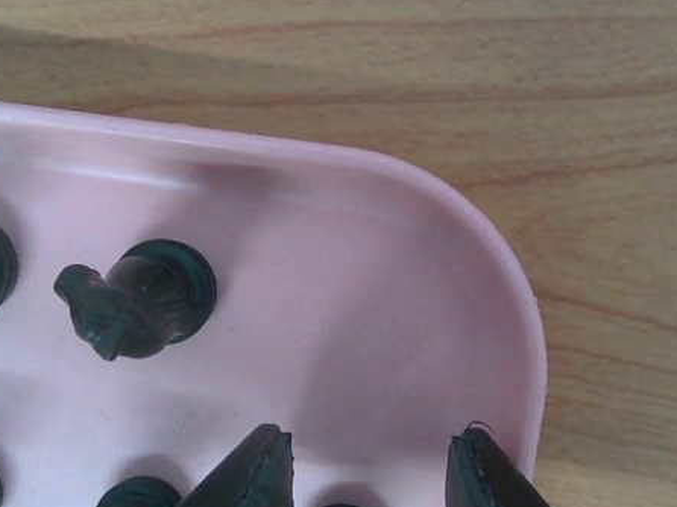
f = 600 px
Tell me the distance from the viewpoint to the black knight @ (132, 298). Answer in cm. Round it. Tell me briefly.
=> That's 8 centimeters.
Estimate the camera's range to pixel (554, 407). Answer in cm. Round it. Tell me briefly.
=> Maybe 10 centimeters.
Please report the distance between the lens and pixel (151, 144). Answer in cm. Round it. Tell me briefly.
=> About 9 centimeters.
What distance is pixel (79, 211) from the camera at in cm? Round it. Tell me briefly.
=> It's 11 centimeters away.
